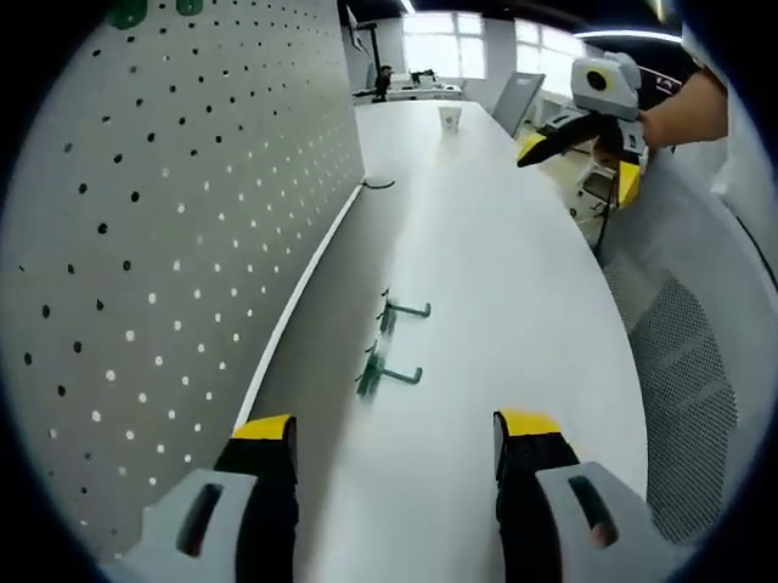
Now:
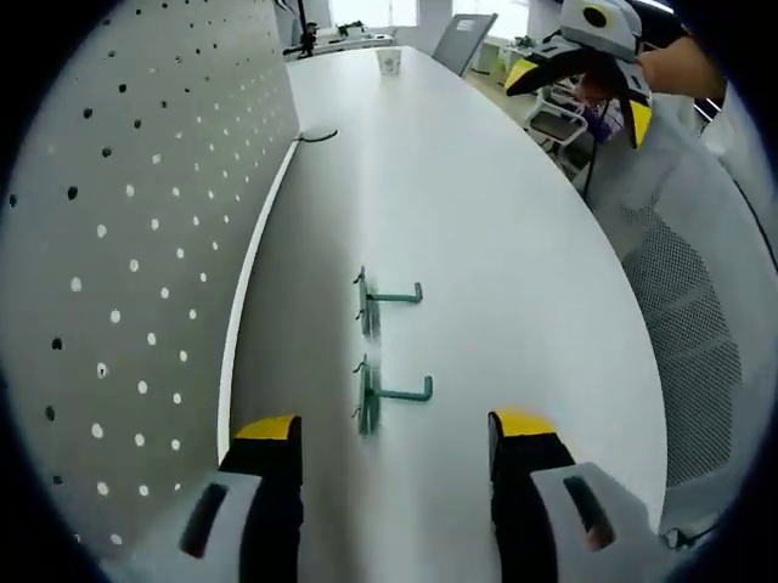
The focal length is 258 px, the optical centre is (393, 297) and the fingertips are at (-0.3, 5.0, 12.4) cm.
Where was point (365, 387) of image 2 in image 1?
[369, 363]
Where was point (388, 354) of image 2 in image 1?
[394, 350]
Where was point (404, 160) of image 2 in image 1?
[443, 212]
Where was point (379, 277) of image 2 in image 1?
[402, 295]
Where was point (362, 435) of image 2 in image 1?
[360, 398]
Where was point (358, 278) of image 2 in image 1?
[385, 292]
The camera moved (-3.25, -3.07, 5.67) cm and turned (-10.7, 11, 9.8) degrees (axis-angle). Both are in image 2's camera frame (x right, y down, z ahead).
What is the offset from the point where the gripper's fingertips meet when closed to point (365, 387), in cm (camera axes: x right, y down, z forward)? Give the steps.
In image 1: (369, 363)
Lens distortion: small
Corrected for the turn = (369, 363) rotated by (10.7, -11, -9.8) degrees = (327, 322)
Parallax in y = 322 - 387 = -65 px
Pixels from centre = 322 - 297 = 25 px
Depth = (focal length * move down - pixels from centre * move ahead) / parallax = (258 * (-3.07) - 25 * 5.67) / (-65) = (-792.06 - 141.75) / (-65) = -933.81 / (-65) = 14.4 cm
Right of the camera ~ -1.6 cm
Down from the camera ~ 5.3 cm
Offset = (right, down, depth) - fingertips = (-1.6, 5.3, 14.4) - (-0.3, 5.0, 12.4) = (-1.3, 0.3, 2.0) cm
Between the fingers? no
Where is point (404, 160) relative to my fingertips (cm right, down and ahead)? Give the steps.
In image 1: (443, 212)
Lens distortion: small
Corrected for the turn = (443, 212) rotated by (10.7, -11, -9.8) degrees = (375, 152)
Parallax in x = 375 - 404 = -29 px
Pixels from centre = 375 - 393 = -18 px
Depth = (focal length * move right - pixels from centre * move ahead) / parallax = (258 * (-3.25) - (-18) * 5.67) / (-29) = (-838.5 - (-102.06)) / (-29) = -736.44 / (-29) = 25.4 cm
Right of the camera ~ 1.2 cm
Down from the camera ~ -15.0 cm
Offset = (right, down, depth) - fingertips = (1.2, -15.0, 25.4) - (-0.3, 5.0, 12.4) = (1.5, -20.0, 13.0) cm
Between the fingers? no
